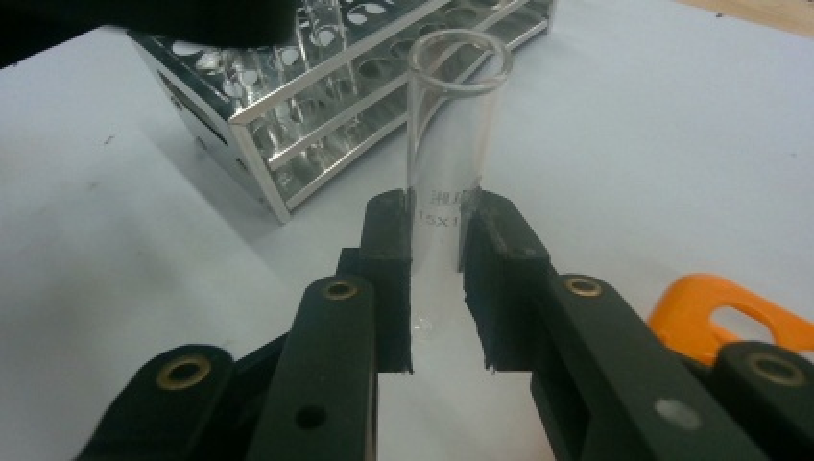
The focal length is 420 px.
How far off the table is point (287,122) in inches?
2.0
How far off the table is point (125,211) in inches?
0.0
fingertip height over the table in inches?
3.2
